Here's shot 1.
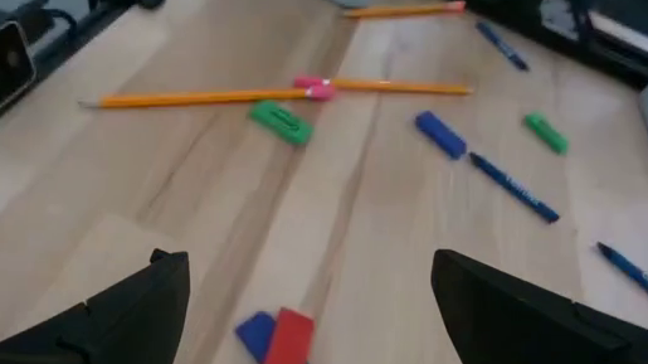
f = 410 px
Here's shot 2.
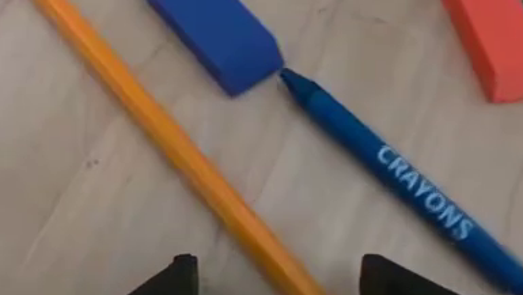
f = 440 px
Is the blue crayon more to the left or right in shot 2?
right
